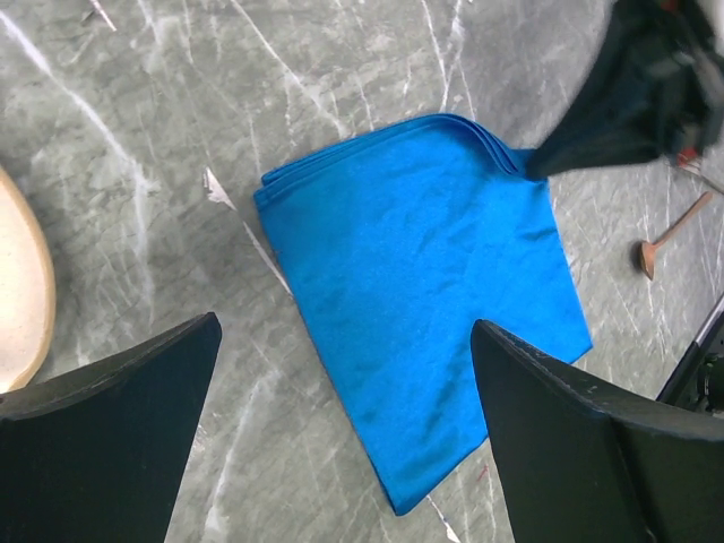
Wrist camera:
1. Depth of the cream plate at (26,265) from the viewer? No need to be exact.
182 millimetres.
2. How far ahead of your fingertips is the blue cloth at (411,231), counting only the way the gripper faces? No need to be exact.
145 millimetres.
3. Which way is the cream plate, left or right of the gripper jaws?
Left.
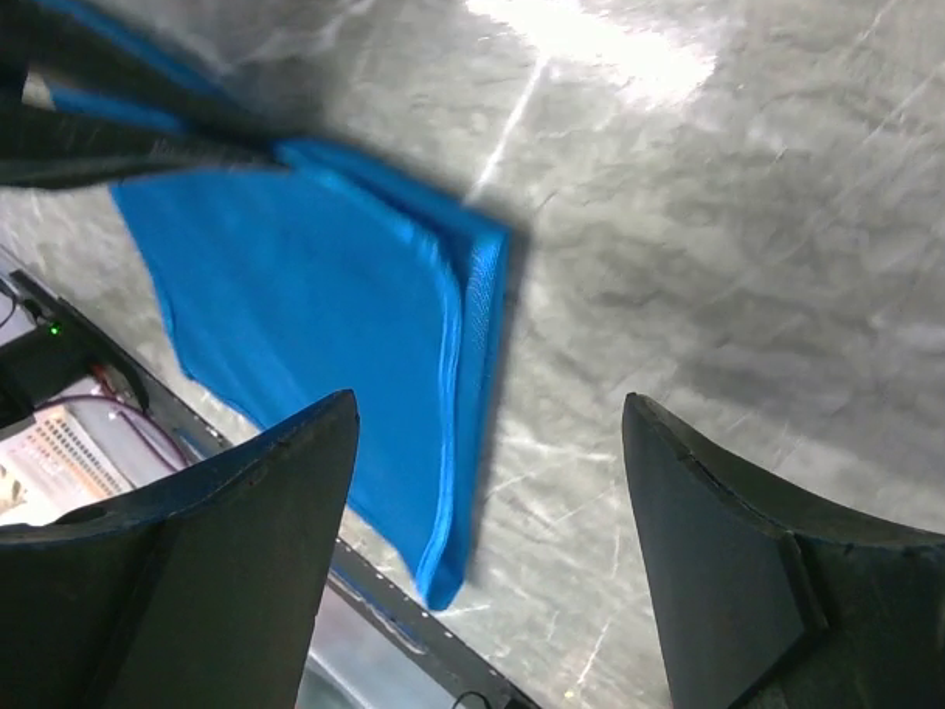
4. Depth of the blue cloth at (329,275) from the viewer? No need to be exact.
230 millimetres.
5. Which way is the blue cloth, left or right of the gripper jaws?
Left.
